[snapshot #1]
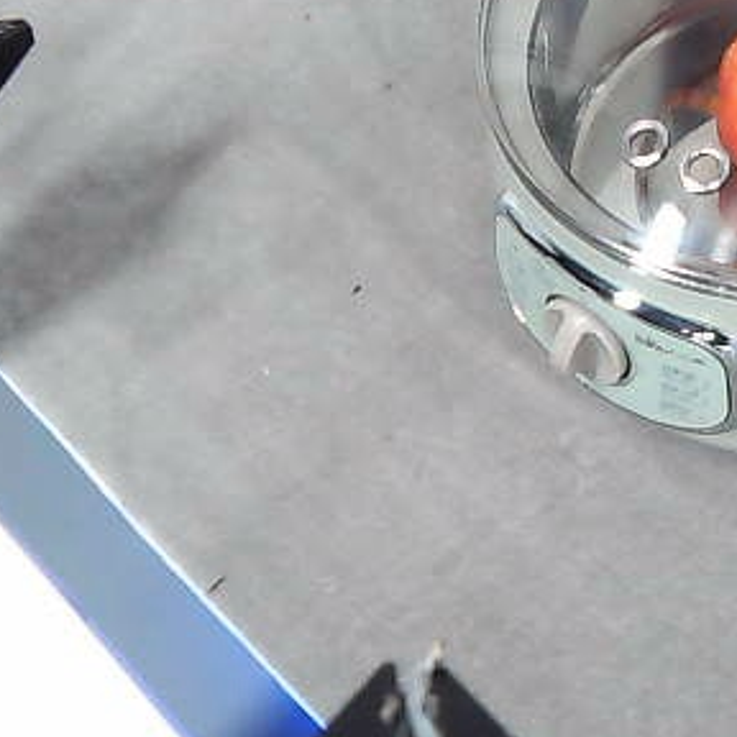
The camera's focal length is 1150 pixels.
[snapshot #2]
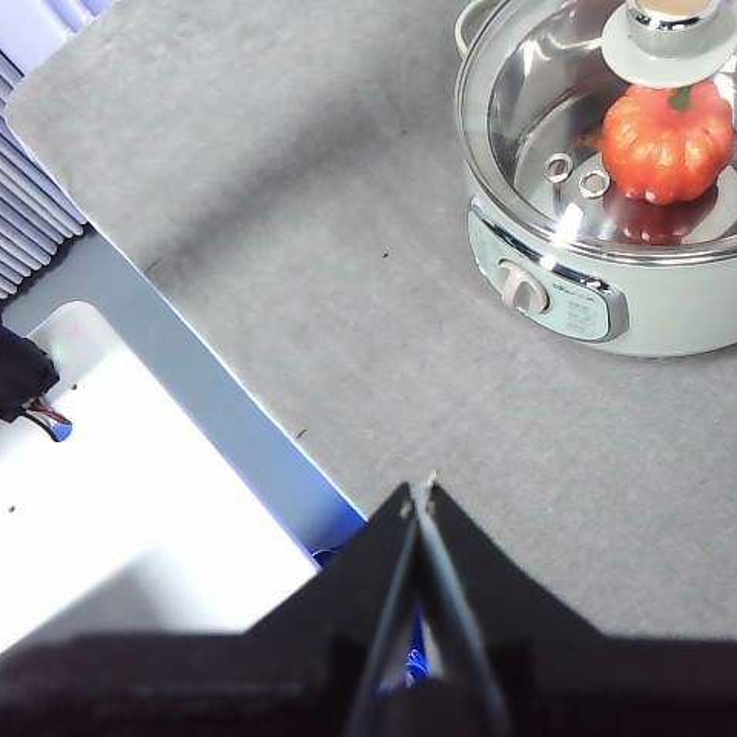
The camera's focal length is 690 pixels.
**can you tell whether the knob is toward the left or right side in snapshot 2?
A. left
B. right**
B.

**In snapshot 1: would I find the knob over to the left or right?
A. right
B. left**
A.

